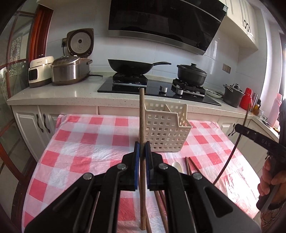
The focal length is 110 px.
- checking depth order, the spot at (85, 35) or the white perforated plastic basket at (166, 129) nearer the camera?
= white perforated plastic basket at (166, 129)
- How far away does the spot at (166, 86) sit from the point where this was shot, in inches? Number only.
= 30.6
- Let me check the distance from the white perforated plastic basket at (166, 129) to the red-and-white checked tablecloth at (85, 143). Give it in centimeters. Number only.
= 25.9
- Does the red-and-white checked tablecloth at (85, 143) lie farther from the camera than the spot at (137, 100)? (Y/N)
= N
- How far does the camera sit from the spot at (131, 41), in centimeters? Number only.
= 80.3
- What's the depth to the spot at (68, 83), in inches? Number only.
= 22.4
